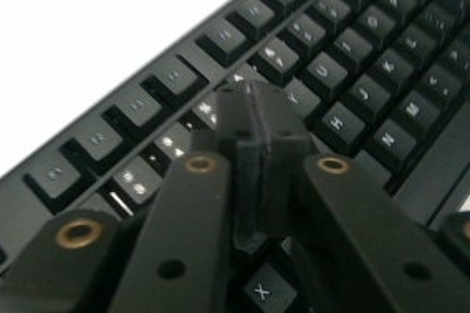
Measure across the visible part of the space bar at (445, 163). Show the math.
True size ≈ 1.5 cm
Edge pixels: (428, 150), (459, 174)
Apparent size = sqrt((459 - 428)^2 + (174 - 150)^2) = 39 px
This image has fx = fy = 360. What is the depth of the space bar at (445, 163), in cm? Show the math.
Distance = focal length * true size / apparent size = 360 * 1.5 / 39 = 13.8 cm
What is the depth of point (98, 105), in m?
0.136
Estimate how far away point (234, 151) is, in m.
0.082
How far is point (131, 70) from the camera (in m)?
0.165
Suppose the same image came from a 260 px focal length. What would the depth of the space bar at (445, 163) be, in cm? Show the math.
Distance = focal length * true size / apparent size = 260 * 1.5 / 39 = 10.0 cm
